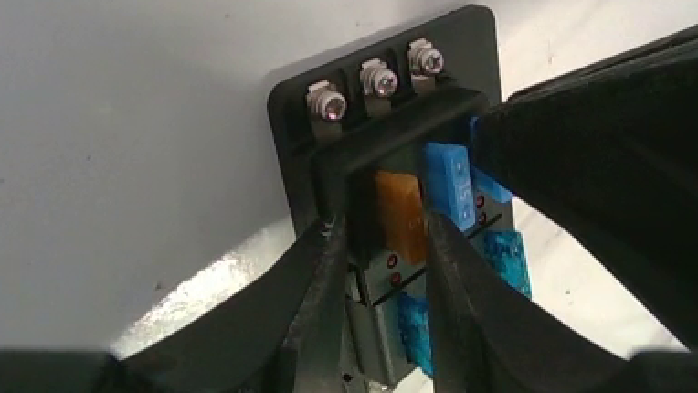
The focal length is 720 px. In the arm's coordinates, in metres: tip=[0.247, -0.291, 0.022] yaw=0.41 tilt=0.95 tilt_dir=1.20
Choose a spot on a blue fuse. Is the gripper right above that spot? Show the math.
Blue fuse: at (448, 161)
Spot straight below the gripper: (355, 222)
Error right in the image ~ 0.021 m
Error up in the image ~ 0.010 m
Image right, in the arm's axes = (cos(yaw), sin(yaw)) = (cos(0.41), sin(0.41)) = (0.917, 0.399)
Image up, in the arm's axes = (-sin(yaw), cos(yaw)) = (-0.399, 0.917)
Move = error right * image right + error up * image up = 0.021 * (0.917, 0.399) + 0.010 * (-0.399, 0.917) = (0.015, 0.018) m
Target = tip + move = (0.247, -0.291) + (0.015, 0.018) = (0.262, -0.273) m
Distance to move = sqrt(0.015**2 + 0.018**2) = 0.023 m
Lined up (within 0.02 m)? 0.023 >= 0.02, so no
